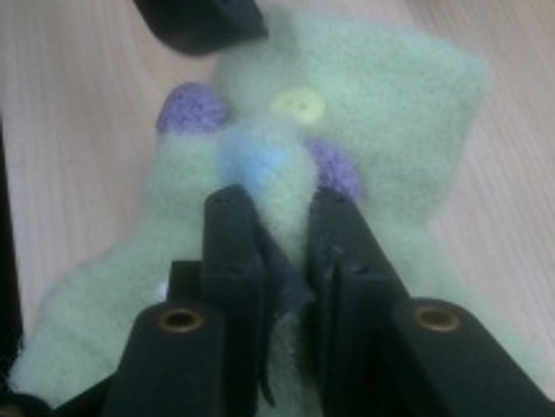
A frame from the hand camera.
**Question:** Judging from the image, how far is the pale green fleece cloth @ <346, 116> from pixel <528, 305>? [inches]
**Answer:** 3.8 inches.

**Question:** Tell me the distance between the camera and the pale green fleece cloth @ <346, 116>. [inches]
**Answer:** 3.7 inches.

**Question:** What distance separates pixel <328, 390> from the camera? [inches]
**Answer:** 3.0 inches.

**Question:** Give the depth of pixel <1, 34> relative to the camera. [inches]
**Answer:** 7.3 inches.

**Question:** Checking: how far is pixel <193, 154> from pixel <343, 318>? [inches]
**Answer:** 1.5 inches.

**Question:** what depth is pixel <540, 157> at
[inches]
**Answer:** 6.8 inches.

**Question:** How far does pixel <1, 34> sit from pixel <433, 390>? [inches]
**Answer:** 7.4 inches.

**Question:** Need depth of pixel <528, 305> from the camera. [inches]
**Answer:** 6.3 inches.

